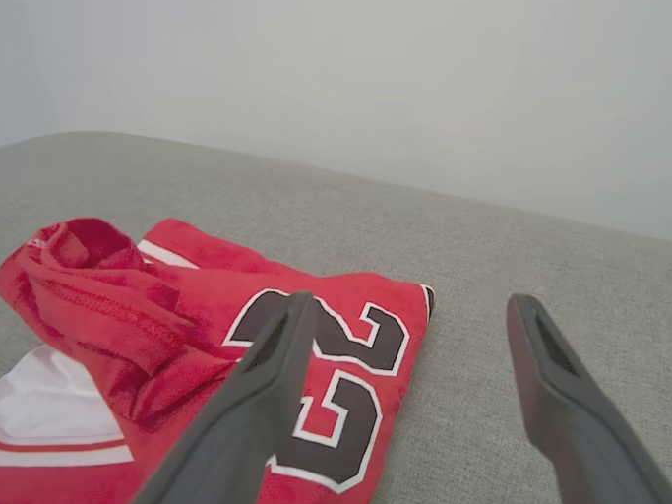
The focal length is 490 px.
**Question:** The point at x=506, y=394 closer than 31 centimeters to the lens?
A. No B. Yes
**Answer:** B

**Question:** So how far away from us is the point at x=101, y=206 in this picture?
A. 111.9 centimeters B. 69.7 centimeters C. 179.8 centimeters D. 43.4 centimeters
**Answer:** D

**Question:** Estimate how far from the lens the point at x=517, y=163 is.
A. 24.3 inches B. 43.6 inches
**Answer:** A

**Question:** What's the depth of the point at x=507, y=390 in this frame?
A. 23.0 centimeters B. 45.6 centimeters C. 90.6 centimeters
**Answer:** A

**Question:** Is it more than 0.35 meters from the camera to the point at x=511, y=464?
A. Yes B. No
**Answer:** B

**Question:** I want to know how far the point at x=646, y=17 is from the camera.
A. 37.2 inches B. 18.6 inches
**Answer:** B

